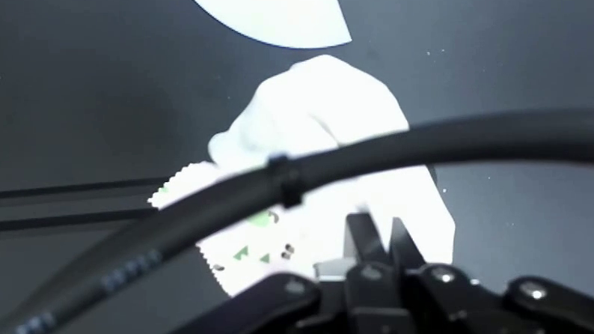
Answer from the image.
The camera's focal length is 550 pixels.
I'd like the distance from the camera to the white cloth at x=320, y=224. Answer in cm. I'd say 17.8 centimeters.
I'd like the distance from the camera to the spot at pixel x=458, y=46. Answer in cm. Approximately 48.3 centimeters.
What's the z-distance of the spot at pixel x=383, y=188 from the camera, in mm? 176 millimeters.
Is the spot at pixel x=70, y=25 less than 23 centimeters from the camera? Nope
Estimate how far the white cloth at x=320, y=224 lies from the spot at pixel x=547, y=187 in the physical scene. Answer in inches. 15.7 inches
